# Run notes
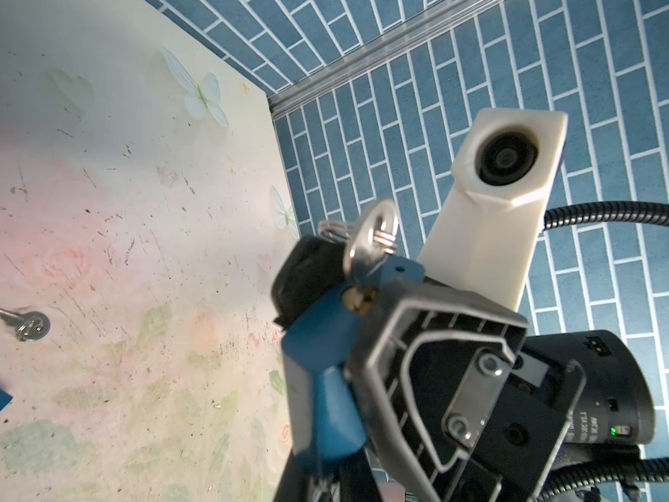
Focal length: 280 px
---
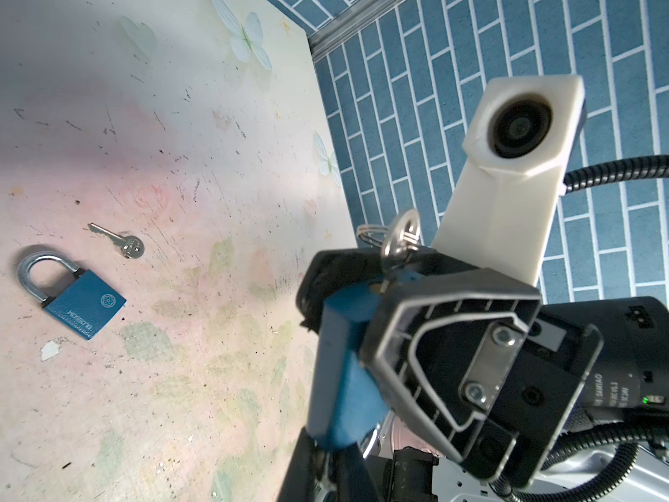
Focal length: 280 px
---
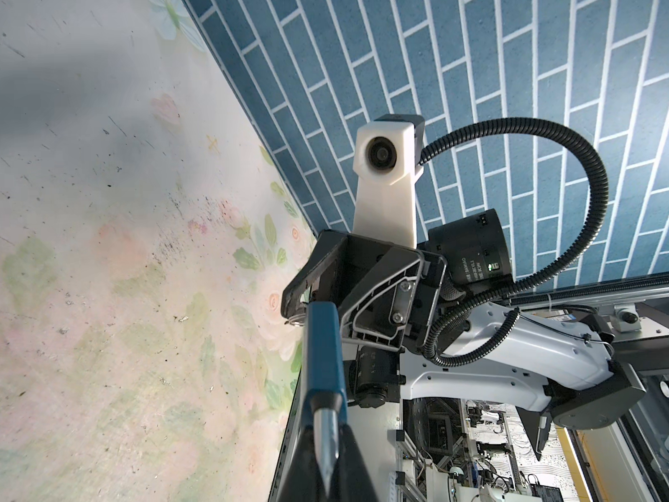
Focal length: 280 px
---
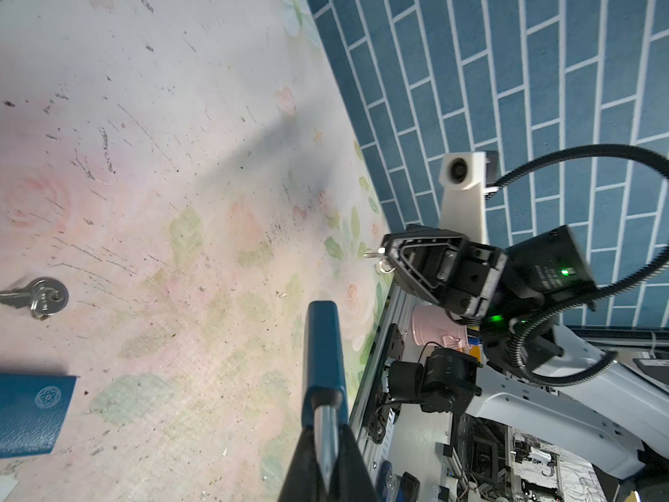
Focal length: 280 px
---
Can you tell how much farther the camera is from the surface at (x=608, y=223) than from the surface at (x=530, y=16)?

10.6 centimeters

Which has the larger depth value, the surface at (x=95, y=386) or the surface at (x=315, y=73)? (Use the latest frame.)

The surface at (x=315, y=73)

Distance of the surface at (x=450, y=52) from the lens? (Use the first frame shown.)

57.0 centimeters

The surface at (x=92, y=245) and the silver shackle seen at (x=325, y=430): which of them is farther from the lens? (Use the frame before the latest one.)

The surface at (x=92, y=245)

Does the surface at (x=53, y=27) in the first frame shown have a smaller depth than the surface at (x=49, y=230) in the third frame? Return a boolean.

False

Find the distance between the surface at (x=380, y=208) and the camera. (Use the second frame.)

68.7 centimeters

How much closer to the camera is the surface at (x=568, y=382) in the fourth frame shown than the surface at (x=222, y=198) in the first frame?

13.1 centimeters

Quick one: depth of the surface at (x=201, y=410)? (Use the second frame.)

26.7 centimeters

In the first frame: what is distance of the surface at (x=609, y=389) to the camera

13.4 centimeters

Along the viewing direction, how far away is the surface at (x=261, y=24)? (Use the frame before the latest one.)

46.2 centimeters

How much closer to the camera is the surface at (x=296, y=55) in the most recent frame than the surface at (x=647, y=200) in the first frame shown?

9.1 centimeters

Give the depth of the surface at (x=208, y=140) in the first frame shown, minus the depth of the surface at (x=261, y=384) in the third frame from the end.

8.1 centimeters

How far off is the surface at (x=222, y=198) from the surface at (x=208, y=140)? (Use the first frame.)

8.1 centimeters

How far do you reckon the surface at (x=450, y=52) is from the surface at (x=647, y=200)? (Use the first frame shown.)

40.5 centimeters

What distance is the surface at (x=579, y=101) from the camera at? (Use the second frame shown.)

9.7 centimeters

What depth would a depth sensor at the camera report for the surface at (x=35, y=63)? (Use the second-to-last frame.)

22.6 centimeters

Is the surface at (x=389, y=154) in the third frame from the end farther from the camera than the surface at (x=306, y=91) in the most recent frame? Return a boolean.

True

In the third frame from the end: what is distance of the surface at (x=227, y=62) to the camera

39.6 centimeters

